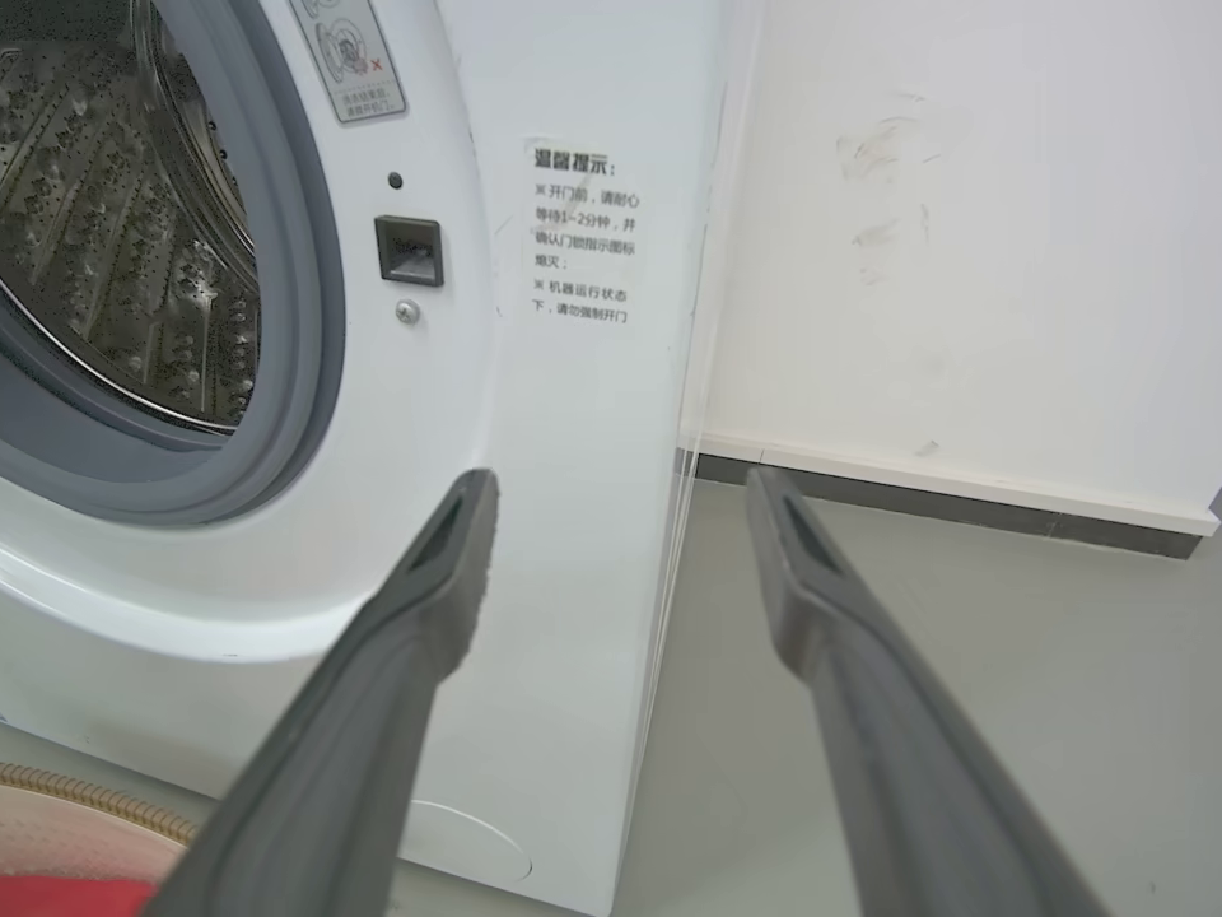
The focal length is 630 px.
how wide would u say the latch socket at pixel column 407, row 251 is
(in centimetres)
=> 2.2
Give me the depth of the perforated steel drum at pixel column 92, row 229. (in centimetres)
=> 54.0
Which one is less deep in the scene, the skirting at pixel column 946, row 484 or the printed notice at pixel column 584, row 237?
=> printed notice
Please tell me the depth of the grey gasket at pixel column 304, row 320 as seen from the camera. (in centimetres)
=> 23.4
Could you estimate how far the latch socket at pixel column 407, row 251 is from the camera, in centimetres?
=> 21.3
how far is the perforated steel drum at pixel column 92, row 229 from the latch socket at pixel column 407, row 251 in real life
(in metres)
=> 0.522
